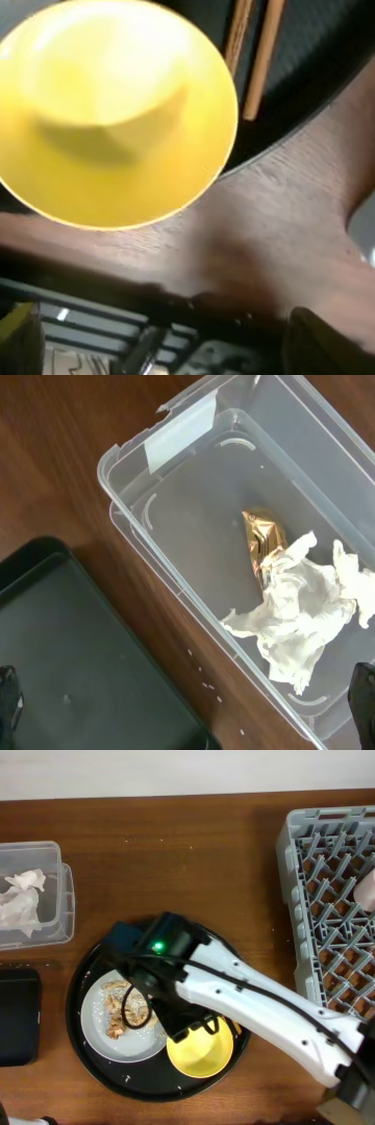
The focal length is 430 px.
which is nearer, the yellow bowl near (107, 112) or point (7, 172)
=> point (7, 172)
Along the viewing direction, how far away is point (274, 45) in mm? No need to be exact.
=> 234mm
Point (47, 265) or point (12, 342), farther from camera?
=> point (47, 265)
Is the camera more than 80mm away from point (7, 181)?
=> yes
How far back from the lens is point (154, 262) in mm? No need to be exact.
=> 322mm
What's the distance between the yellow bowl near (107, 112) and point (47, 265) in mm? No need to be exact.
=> 131mm
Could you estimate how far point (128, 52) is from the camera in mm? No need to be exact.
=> 222mm
